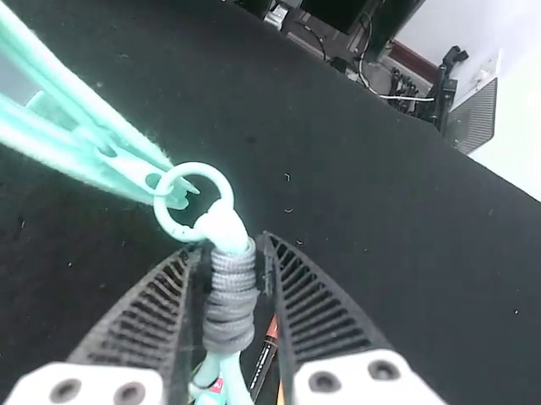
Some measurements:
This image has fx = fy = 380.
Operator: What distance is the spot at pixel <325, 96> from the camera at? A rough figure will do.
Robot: about 42 cm
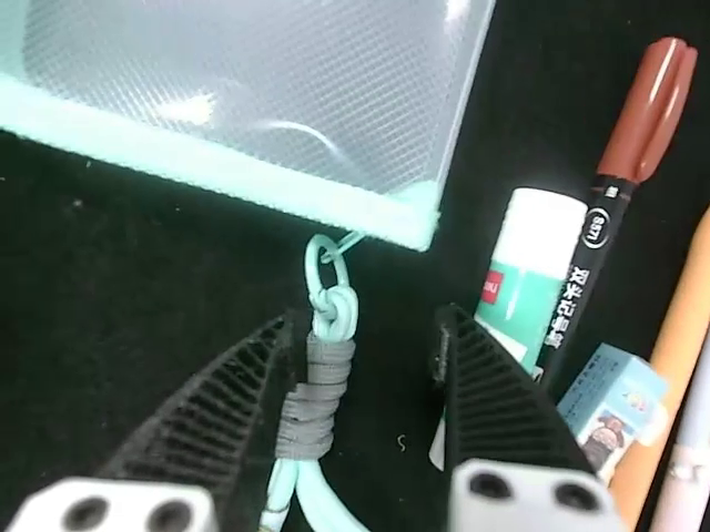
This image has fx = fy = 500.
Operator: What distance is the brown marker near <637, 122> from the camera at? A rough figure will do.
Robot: about 14 cm
